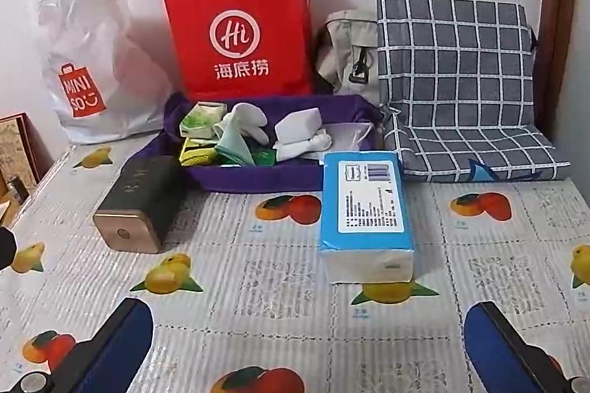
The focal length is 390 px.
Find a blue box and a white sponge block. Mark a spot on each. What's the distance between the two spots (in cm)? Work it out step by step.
Blue box: pixel (365, 242), depth ≈ 35.7 cm
White sponge block: pixel (299, 127), depth ≈ 55.3 cm
Difference in the image plane ≈ 15.7 cm
Depth difference = 55.3 - 35.7 = 19.6 cm
Total distance = sqrt(difference in the image plane^2 + depth difference^2) = sqrt(15.7^2 + 19.6^2) = 25.1 cm
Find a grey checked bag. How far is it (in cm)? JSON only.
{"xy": [455, 62], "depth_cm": 54.6}
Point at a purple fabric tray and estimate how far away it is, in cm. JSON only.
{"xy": [295, 174], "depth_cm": 49.6}
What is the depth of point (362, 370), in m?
0.314
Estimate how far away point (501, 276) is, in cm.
37.4
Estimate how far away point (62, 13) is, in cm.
47.3
